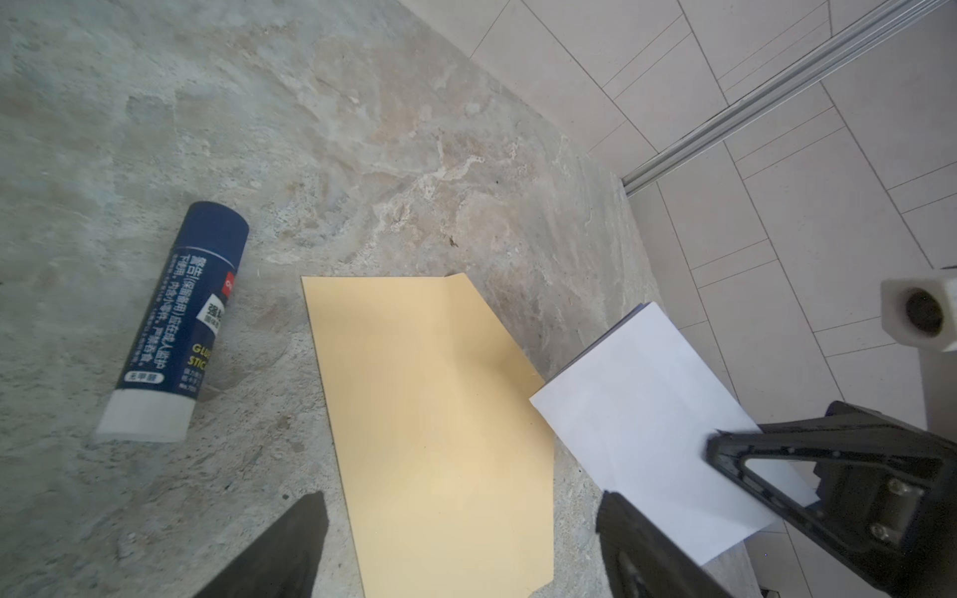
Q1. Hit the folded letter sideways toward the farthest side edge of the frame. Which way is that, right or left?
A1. left

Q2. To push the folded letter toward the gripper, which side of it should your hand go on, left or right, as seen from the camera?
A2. right

